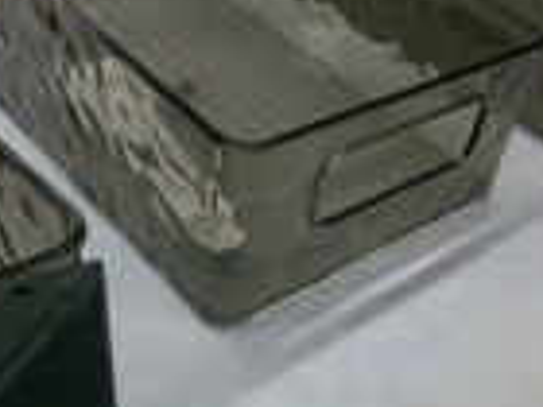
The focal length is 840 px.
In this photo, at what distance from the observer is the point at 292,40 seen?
1.443 feet

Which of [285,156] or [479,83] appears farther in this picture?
[479,83]

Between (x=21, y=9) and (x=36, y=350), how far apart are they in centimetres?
26.0

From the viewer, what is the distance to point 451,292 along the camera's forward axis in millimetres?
311

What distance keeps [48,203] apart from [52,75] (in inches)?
4.52

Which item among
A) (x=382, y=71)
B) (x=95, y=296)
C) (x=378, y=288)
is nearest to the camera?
(x=95, y=296)

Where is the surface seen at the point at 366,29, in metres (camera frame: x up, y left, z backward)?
(0.081, -0.045, -0.395)

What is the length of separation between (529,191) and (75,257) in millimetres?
231

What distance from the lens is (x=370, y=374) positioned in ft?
0.91

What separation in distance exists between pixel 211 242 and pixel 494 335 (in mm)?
109

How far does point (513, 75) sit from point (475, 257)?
0.238 ft

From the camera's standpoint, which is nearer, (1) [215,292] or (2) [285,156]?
(2) [285,156]

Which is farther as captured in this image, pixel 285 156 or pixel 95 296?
pixel 285 156

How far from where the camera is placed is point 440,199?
33.1 cm

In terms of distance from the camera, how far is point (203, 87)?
397 mm

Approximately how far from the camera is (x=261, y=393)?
26.7 centimetres

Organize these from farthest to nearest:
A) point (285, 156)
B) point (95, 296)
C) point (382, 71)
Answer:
point (382, 71) > point (285, 156) > point (95, 296)

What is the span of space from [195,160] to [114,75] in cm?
4.6

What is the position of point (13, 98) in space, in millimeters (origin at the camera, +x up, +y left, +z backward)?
(41, 102, -352)

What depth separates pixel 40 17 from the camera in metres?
0.31

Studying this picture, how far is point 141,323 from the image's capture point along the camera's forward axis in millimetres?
284

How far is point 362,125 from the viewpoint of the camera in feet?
0.86

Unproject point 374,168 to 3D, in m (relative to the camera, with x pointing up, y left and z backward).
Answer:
(0.015, -0.045, -0.362)
